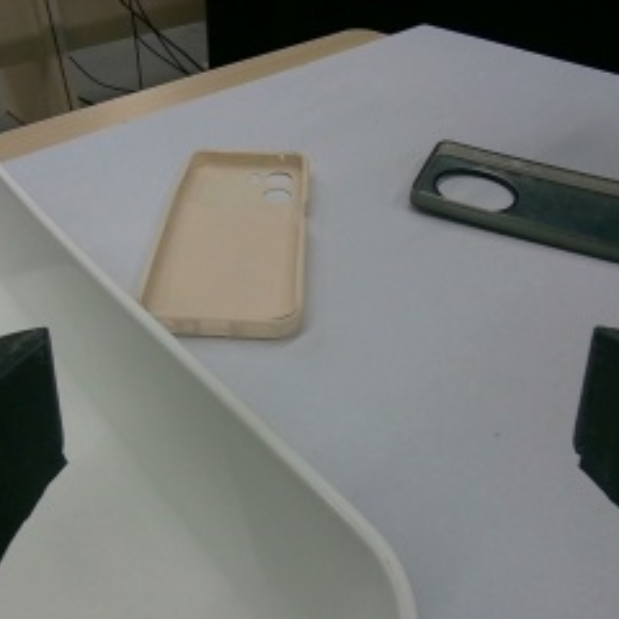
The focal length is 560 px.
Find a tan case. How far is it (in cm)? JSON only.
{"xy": [223, 290], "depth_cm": 29.2}
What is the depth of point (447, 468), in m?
0.214
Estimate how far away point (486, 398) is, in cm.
24.0
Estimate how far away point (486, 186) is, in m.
0.374
